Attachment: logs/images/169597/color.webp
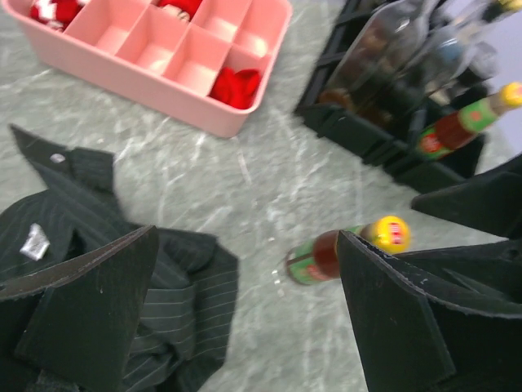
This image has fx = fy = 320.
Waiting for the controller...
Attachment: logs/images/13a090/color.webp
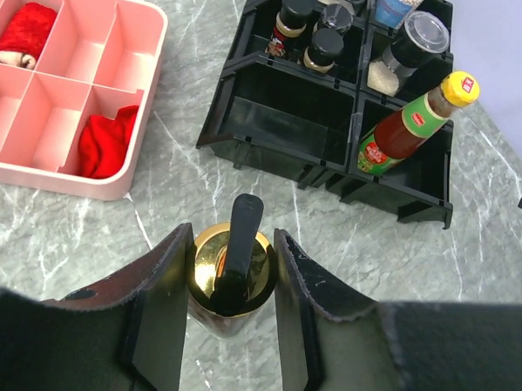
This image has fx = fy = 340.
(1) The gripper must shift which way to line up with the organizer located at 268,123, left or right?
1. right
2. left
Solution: 1
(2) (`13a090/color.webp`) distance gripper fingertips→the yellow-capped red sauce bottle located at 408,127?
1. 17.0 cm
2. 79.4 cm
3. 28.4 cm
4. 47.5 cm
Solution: 3
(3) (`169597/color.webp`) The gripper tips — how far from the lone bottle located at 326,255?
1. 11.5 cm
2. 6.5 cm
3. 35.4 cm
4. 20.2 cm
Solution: 4
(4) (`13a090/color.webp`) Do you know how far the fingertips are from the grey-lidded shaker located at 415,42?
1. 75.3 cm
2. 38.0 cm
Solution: 2
